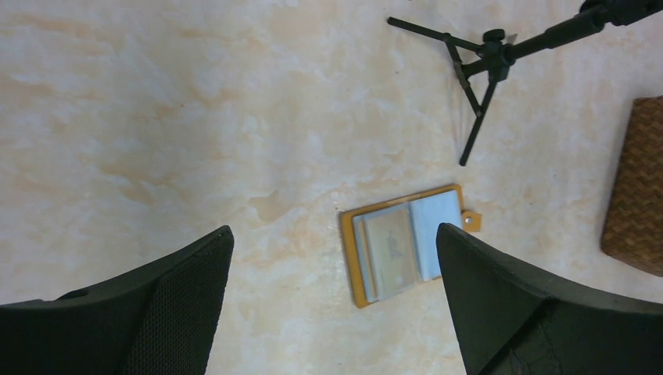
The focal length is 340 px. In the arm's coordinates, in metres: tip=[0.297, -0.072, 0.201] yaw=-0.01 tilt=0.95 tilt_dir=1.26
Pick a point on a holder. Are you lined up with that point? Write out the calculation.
Holder: pixel (350, 262)
Where the gripper would land, going straight down: (260, 210)
Offset right in the picture ~ 0.093 m
Offset up in the picture ~ -0.054 m
Picture right, in the arm's axes = (cos(yaw), sin(yaw)) = (cos(-0.01), sin(-0.01)) = (1.000, -0.010)
Picture up, in the arm's axes = (-sin(yaw), cos(yaw)) = (0.010, 1.000)
Move = offset right * picture right + offset up * picture up = 0.093 * (1.000, -0.010) + (-0.054) * (0.010, 1.000) = (0.092, -0.055) m
Target = tip + move = (0.297, -0.072) + (0.092, -0.055) = (0.389, -0.127) m
Length of the move = sqrt(0.092**2 + (-0.055)**2) = 0.107 m
Lined up (within 0.02 m)? 0.107 >= 0.02, so no
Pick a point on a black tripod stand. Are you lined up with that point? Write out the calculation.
Black tripod stand: pixel (485, 62)
Where the gripper would land, going straight down: (260, 210)
Offset right in the picture ~ 0.219 m
Offset up in the picture ~ 0.155 m
Picture right, in the arm's axes = (cos(yaw), sin(yaw)) = (cos(-0.01), sin(-0.01)) = (1.000, -0.010)
Picture up, in the arm's axes = (-sin(yaw), cos(yaw)) = (0.010, 1.000)
Move = offset right * picture right + offset up * picture up = 0.219 * (1.000, -0.010) + 0.155 * (0.010, 1.000) = (0.221, 0.153) m
Target = tip + move = (0.297, -0.072) + (0.221, 0.153) = (0.518, 0.081) m
Length of the move = sqrt(0.221**2 + 0.153**2) = 0.269 m
Lined up (within 0.02 m)? 0.269 >= 0.02, so no
